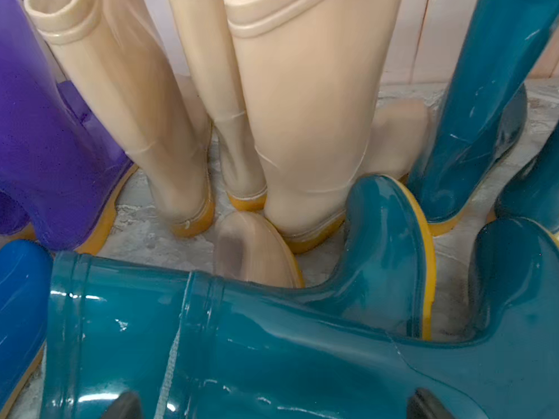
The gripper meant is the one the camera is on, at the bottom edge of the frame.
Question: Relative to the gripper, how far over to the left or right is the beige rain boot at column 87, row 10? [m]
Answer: The left-right offset of the beige rain boot at column 87, row 10 with respect to the end effector is 0.11 m to the left.

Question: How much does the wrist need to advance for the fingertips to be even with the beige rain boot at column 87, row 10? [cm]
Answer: The along-axis distance from the fingertips to the beige rain boot at column 87, row 10 works out to 17 cm.

